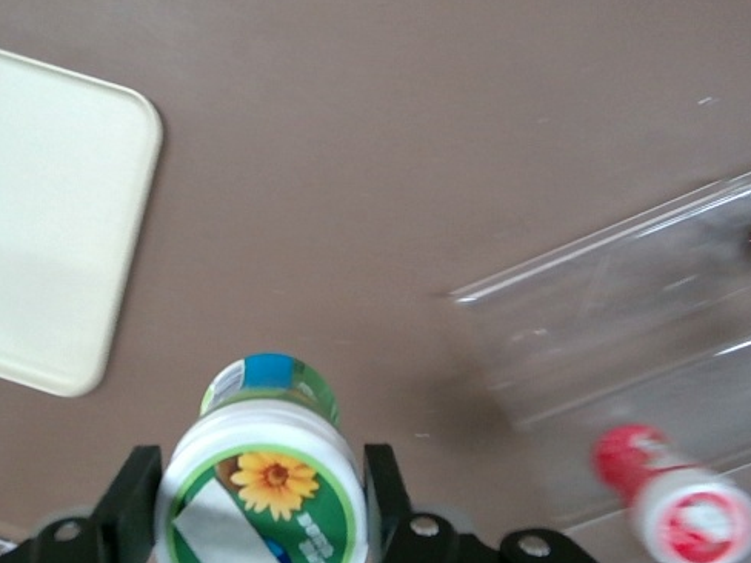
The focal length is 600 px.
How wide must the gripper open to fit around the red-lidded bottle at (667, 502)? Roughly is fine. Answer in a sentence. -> A grasp on the red-lidded bottle at (667, 502) requires a jaw opening of about 0.06 m.
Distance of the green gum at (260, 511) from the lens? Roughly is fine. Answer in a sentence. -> Judging by eye, the green gum at (260, 511) is 0.14 m from the camera.
